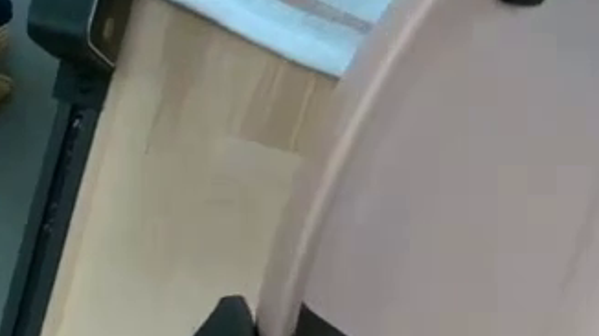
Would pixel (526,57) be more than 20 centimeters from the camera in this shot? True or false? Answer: False.
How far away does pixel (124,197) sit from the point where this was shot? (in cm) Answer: Approximately 26.7 centimeters.
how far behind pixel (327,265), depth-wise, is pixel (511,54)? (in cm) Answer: Approximately 2.1 centimeters.
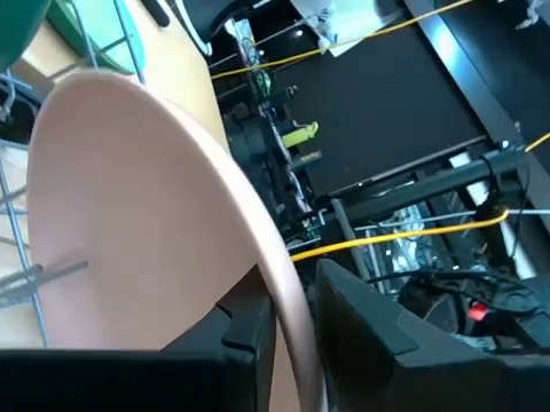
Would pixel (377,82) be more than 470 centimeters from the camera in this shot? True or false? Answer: False.
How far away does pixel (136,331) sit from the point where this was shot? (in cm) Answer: Approximately 17.4 centimeters.
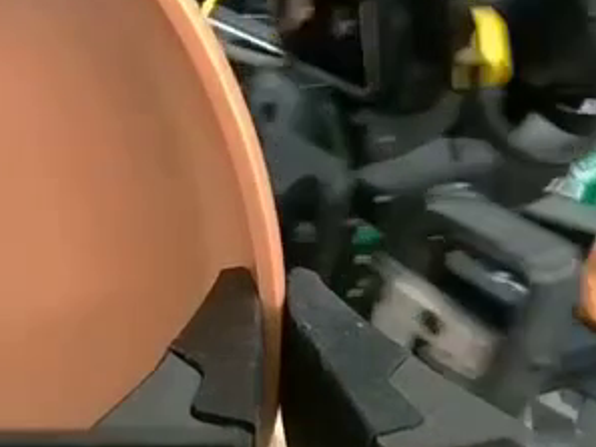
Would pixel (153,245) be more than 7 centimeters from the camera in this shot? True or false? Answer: True.
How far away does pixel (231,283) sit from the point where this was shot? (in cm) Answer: Approximately 10.0 centimeters.
